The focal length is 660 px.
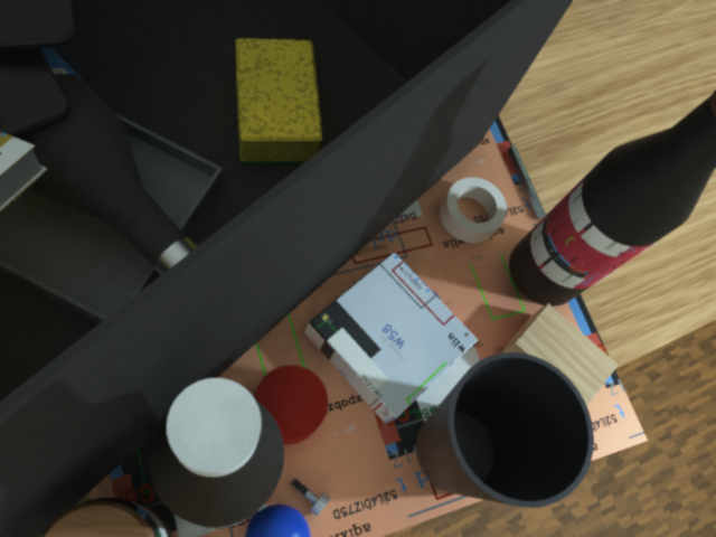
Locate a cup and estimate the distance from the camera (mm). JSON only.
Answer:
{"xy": [509, 434], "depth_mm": 438}

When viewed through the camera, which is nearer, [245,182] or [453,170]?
[245,182]

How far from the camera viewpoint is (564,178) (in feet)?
1.839

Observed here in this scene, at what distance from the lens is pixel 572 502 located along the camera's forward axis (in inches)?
45.59

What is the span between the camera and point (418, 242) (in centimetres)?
51.2

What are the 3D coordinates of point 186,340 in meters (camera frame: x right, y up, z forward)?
(-0.082, -0.035, 0.313)

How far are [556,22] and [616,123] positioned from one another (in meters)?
0.202

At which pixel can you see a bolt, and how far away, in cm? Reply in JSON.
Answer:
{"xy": [312, 497], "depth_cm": 41.8}

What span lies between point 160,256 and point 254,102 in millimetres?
144

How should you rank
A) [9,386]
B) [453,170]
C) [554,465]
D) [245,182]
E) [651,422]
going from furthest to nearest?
[651,422], [453,170], [245,182], [9,386], [554,465]

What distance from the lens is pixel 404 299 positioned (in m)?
0.460

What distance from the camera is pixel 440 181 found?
536mm

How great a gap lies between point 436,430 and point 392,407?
2.11 inches

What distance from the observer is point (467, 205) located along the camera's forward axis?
1.746 ft

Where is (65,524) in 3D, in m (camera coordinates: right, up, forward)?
(-0.140, -0.122, 0.312)

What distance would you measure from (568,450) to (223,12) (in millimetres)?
435

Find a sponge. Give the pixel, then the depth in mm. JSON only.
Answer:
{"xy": [276, 102], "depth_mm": 486}

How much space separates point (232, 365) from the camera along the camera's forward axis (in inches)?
17.70

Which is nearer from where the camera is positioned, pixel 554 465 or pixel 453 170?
pixel 554 465

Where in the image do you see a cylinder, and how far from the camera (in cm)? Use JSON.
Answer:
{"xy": [293, 401], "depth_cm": 42.1}

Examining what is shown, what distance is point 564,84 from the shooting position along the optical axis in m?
0.599
